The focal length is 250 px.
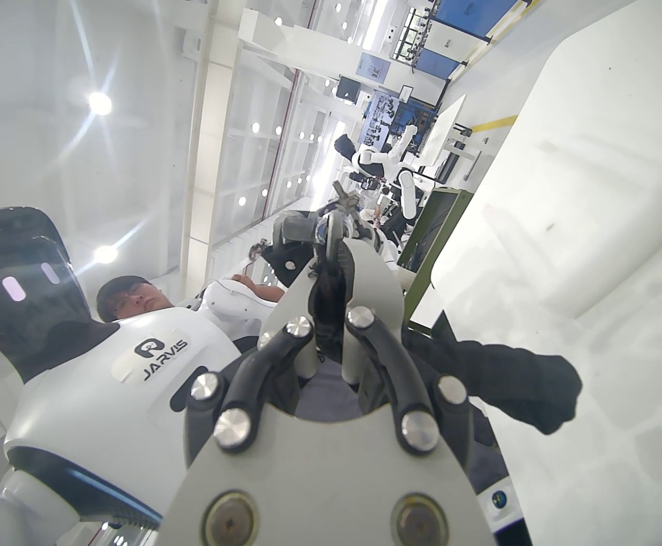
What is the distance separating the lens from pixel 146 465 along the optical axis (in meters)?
0.264

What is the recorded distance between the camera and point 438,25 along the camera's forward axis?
3.586 metres

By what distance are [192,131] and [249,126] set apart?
1.306 m

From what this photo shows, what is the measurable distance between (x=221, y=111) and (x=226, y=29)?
1160mm

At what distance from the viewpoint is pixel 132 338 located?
34.5 cm

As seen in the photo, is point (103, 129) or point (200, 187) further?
point (200, 187)

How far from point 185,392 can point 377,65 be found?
5485mm

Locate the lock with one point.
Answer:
[304,228]

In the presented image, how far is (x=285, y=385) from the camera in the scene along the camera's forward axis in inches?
3.19

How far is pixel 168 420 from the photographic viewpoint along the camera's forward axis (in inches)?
11.70

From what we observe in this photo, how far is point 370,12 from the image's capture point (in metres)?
5.049

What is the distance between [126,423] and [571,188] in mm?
621

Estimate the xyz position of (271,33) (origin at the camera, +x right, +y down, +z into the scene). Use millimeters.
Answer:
(-917, -3657, 3732)

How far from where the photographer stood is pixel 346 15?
502.1 cm

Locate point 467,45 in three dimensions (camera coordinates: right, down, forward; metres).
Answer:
(2.179, -3.455, 3.669)

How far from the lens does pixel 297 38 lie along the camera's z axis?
395.2 cm

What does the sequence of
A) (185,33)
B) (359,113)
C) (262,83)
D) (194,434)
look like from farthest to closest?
1. (359,113)
2. (262,83)
3. (185,33)
4. (194,434)

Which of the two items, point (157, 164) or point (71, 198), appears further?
point (157, 164)
